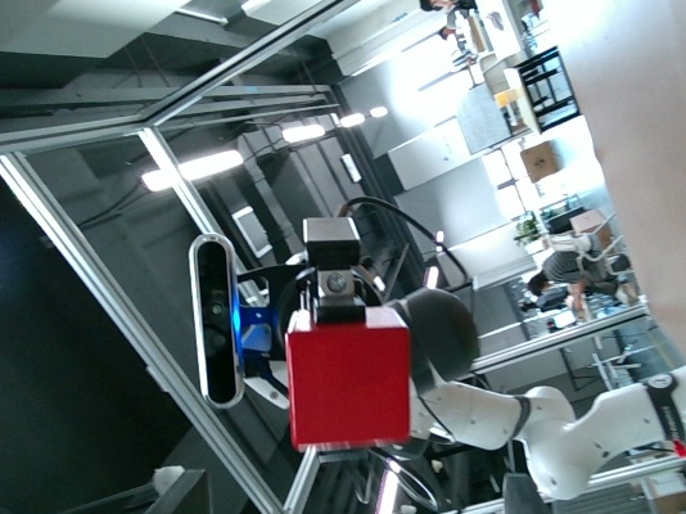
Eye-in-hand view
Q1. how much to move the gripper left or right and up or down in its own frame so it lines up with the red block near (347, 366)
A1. 0.8 cm left / 3.1 cm up

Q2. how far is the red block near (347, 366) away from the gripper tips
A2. 4.9 cm

